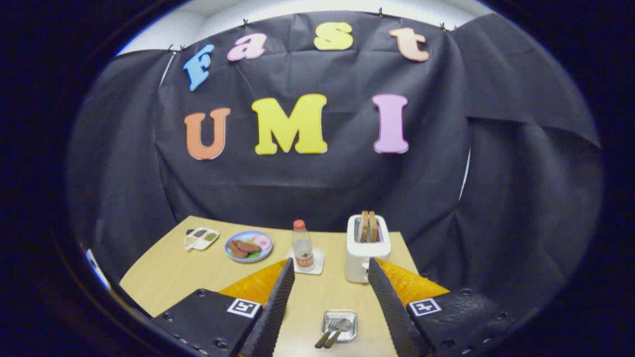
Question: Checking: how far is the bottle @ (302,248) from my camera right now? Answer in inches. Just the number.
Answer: 18.5

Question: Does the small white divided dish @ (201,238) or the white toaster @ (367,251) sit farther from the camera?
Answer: small white divided dish

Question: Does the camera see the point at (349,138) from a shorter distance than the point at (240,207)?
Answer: Yes

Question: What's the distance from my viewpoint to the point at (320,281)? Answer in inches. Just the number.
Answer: 18.8

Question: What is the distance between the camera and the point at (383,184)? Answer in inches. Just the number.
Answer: 31.8

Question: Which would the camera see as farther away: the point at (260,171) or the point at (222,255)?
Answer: point at (260,171)

